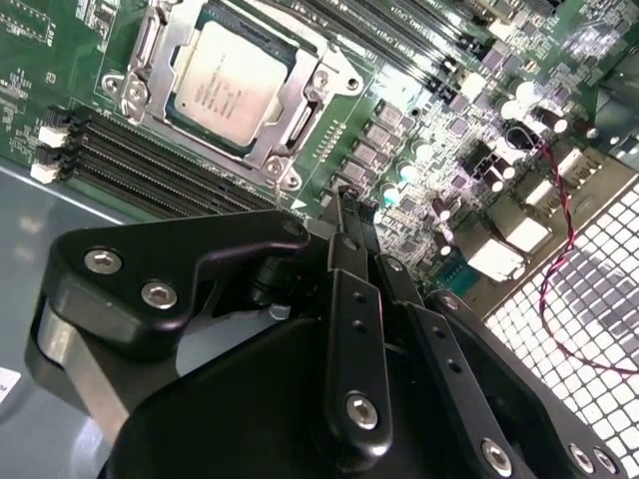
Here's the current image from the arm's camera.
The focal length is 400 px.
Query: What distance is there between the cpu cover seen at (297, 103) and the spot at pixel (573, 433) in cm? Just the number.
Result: 15.1
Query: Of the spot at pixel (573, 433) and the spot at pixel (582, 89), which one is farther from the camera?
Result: spot at pixel (582, 89)
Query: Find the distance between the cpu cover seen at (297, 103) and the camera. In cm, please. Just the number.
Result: 17.5
